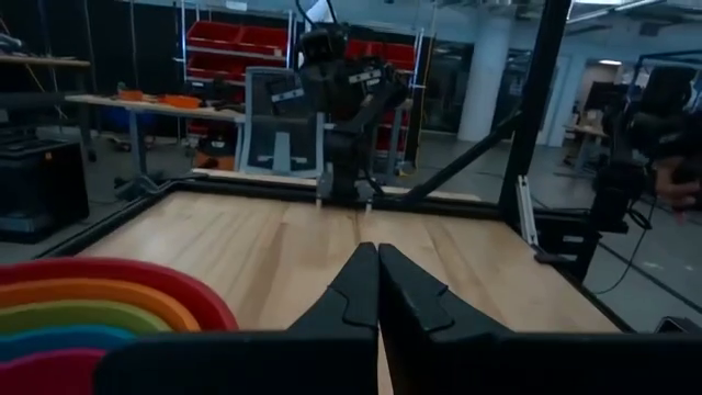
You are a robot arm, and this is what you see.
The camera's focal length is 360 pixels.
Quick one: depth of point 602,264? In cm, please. It's roughly 245.3 centimeters from the lens.
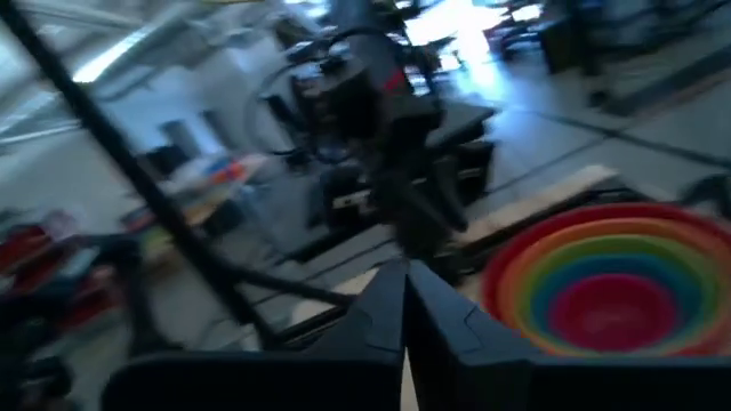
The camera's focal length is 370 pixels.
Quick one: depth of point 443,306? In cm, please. It's roughly 7.4 centimeters from the lens.
